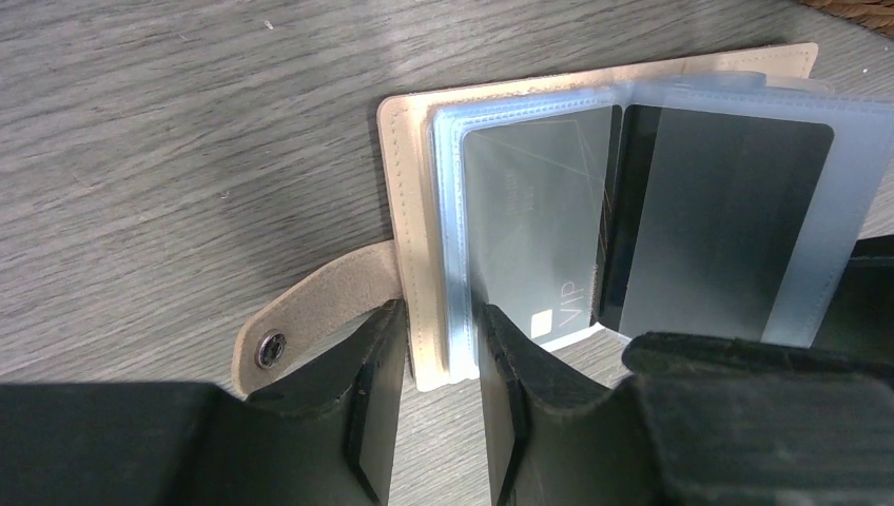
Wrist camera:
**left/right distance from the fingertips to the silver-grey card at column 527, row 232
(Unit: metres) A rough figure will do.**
0.03 metres to the right or so.

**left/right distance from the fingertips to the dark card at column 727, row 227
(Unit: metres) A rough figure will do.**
0.08 metres to the right or so.

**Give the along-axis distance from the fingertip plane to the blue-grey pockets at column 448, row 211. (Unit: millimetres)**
The blue-grey pockets at column 448, row 211 is 12 millimetres ahead.

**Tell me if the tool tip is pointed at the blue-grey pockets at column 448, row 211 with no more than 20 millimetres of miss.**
nope

